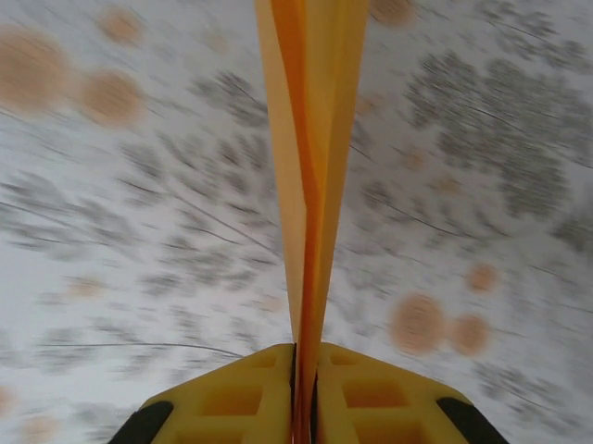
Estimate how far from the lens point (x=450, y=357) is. The camera is 9.3 in from point (x=450, y=357).
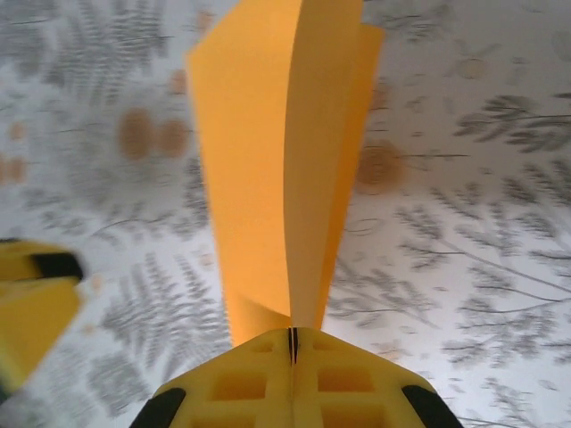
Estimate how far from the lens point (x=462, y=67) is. The camera is 6.5 in from point (x=462, y=67).
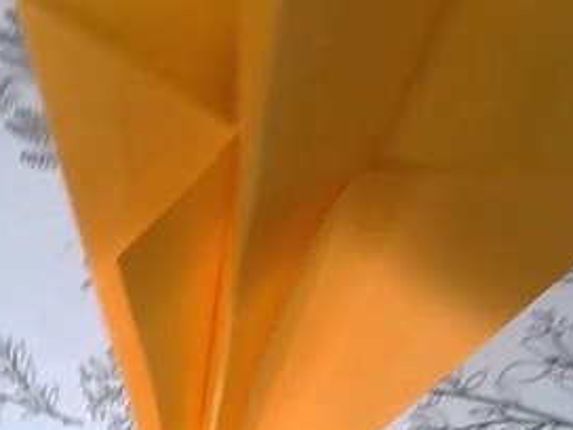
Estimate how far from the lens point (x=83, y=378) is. The camera is 7.3 in from point (x=83, y=378).
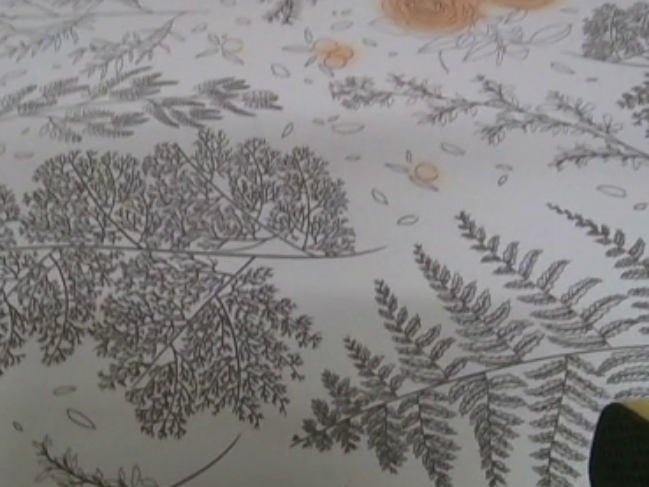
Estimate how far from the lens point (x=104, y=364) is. The camera is 7.4 in from point (x=104, y=364).
